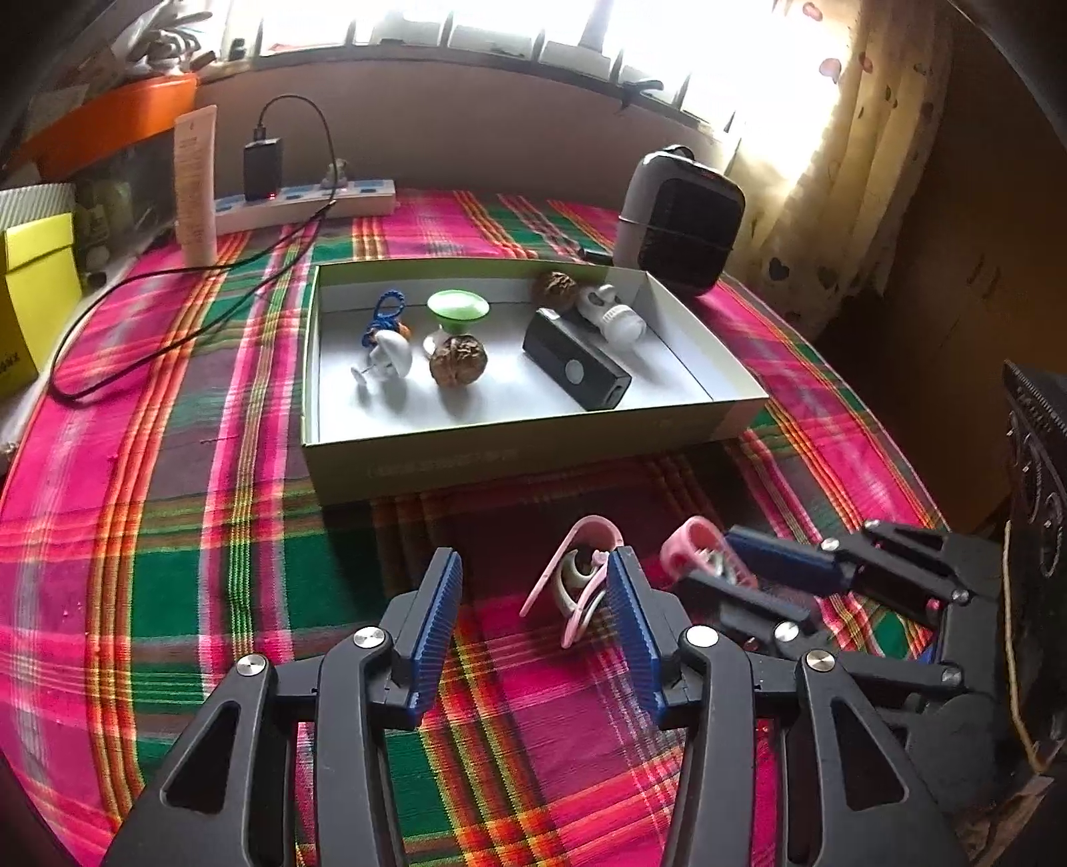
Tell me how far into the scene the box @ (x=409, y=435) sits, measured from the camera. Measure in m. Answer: 0.134
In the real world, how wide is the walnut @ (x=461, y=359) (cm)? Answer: 2.8
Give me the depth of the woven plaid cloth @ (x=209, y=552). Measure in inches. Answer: 4.7
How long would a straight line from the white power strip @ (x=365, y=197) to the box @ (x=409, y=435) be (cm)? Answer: 35.1
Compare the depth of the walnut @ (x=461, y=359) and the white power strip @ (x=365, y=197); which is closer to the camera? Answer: walnut
